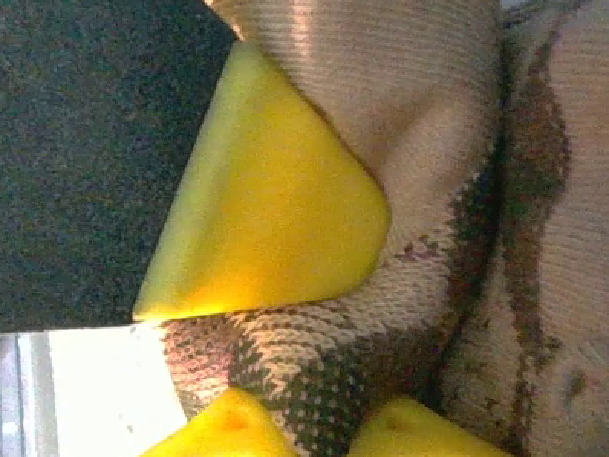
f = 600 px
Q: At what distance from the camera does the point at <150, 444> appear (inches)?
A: That's 7 in.
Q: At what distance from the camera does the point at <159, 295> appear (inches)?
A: That's 3 in.
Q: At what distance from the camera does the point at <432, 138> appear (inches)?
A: That's 3 in.
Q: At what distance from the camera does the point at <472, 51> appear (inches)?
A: That's 3 in.
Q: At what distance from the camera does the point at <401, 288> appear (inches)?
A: That's 3 in.
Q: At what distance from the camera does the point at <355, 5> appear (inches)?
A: That's 3 in.
